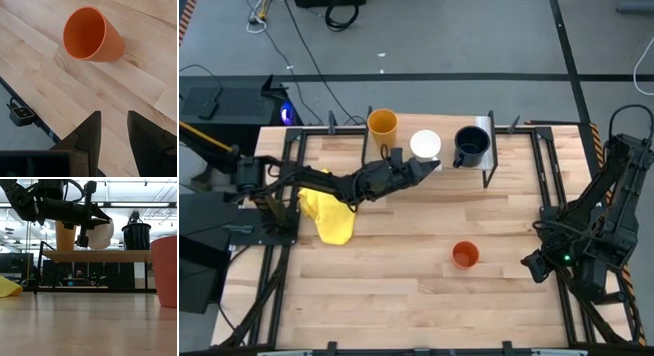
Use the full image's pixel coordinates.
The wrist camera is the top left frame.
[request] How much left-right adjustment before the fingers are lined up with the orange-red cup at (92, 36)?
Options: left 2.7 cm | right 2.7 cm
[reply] left 2.7 cm
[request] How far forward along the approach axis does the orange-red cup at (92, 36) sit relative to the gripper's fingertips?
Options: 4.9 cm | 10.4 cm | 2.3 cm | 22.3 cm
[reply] 22.3 cm
